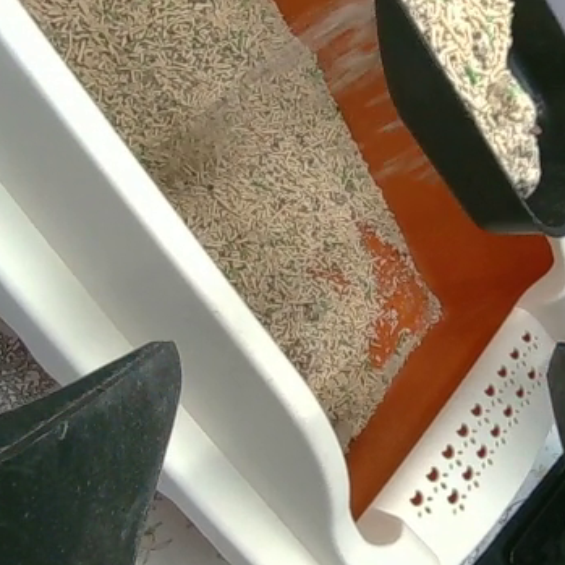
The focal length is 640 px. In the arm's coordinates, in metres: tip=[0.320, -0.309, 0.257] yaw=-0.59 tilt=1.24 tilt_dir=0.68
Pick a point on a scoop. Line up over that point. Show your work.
Scoop: pixel (548, 68)
Going straight down, the gripper lands at: (209, 380)
Offset right in the image ≈ 0.113 m
Offset up in the image ≈ 0.133 m
Image right, in the arm's axes = (cos(yaw), sin(yaw)) = (cos(-0.59), sin(-0.59)) = (0.831, -0.556)
Image up, in the arm's axes = (-sin(yaw), cos(yaw)) = (0.556, 0.831)
Move = offset right × image right + offset up × image up = 0.113 × (0.831, -0.556) + 0.133 × (0.556, 0.831) = (0.168, 0.048) m
New position = tip + move = (0.320, -0.309) + (0.168, 0.048) = (0.488, -0.261) m
Distance to move = √(0.168² + 0.048²) = 0.175 m
Lined up before moving (within 0.02 m)? 0.175 ≥ 0.02, so no
